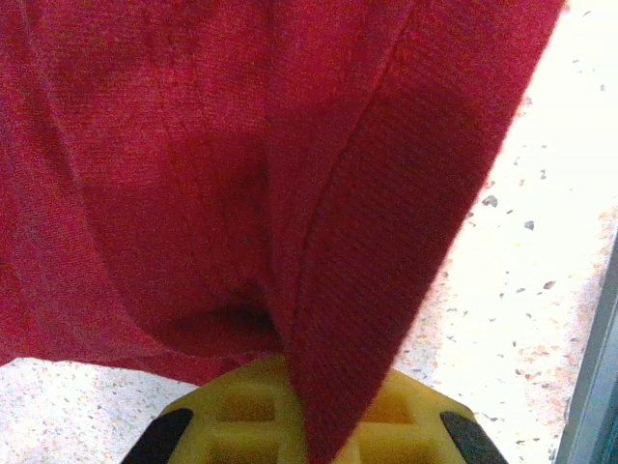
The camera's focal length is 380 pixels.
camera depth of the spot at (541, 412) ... 12.7 cm.
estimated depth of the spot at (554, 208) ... 10.2 cm.
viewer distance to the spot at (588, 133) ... 9.4 cm.
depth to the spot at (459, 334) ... 12.6 cm.
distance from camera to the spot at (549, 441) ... 13.1 cm.
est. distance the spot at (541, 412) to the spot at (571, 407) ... 0.9 cm.
